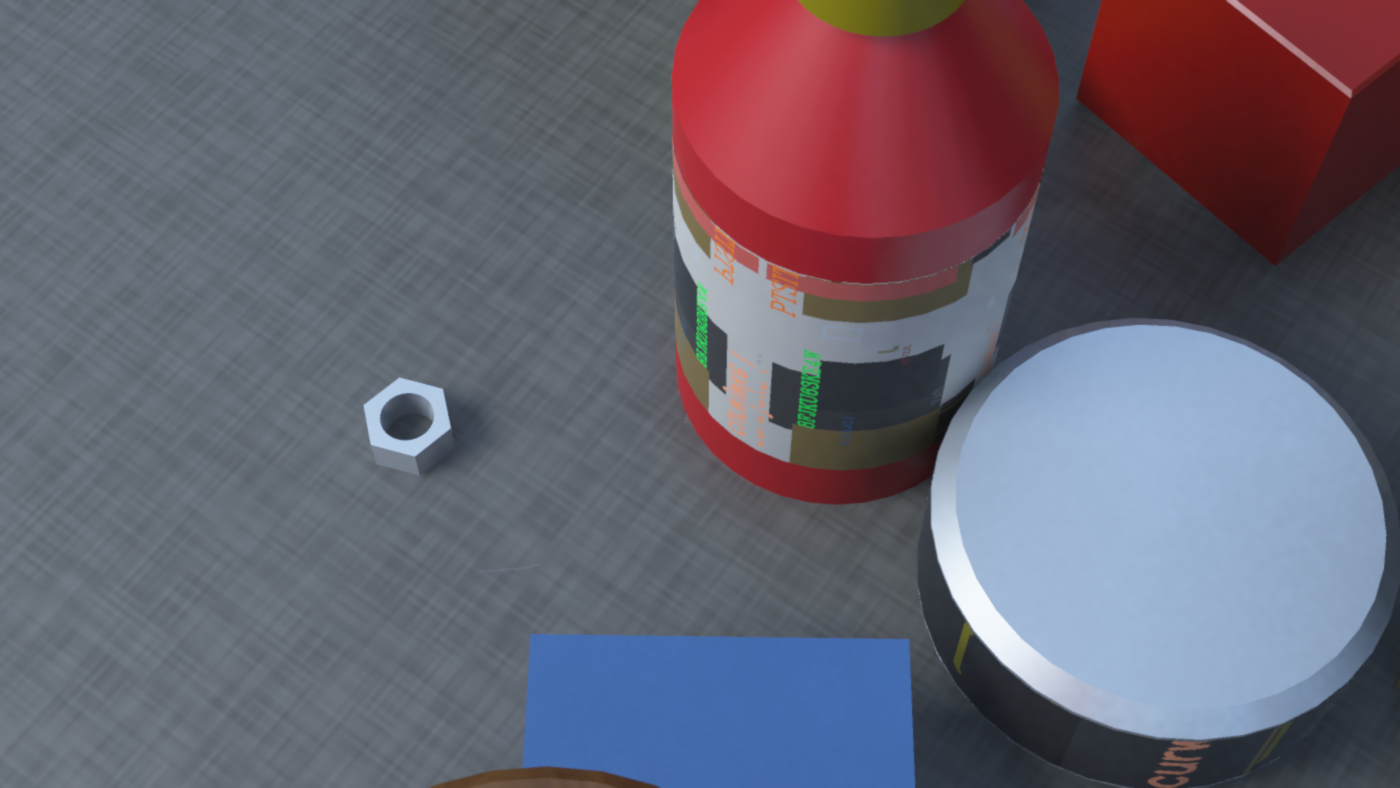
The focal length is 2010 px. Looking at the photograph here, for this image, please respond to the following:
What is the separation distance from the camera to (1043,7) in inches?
18.32

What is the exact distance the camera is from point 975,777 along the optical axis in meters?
0.373

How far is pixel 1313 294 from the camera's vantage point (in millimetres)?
426

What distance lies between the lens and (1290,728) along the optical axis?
353 mm

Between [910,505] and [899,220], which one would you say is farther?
[910,505]

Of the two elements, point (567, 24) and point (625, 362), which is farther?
point (567, 24)

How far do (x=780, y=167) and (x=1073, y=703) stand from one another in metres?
0.107

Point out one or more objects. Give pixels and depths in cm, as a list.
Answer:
- can [1155, 553]: 35.8 cm

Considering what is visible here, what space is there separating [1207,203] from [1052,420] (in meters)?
0.090

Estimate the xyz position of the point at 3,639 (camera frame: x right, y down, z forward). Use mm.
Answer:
(-134, 47, 387)

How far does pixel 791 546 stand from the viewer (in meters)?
0.397

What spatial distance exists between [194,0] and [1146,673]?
0.875 feet

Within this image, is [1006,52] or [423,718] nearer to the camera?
[1006,52]

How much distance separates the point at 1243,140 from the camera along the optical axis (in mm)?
412

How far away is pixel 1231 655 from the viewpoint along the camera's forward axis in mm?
348

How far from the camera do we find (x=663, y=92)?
17.83 inches

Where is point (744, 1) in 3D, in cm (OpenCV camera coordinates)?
(0.7, -6.3, 32.3)

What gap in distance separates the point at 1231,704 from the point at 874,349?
0.086 meters
